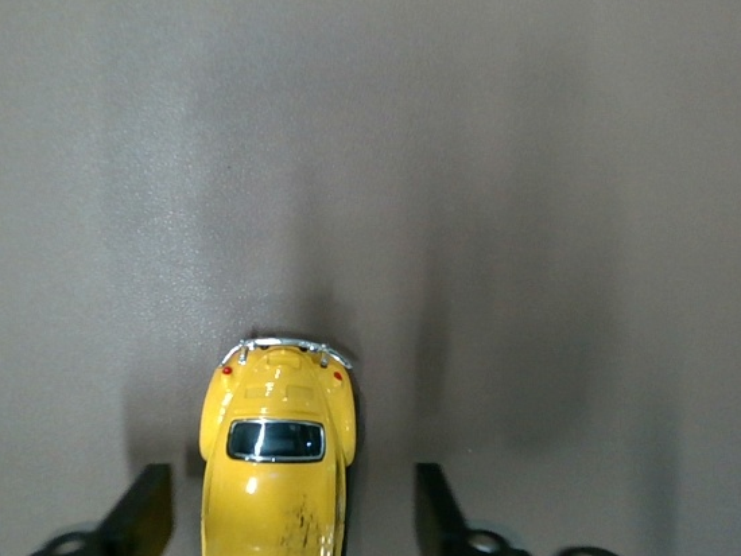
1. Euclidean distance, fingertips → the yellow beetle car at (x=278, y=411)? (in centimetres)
4.0cm
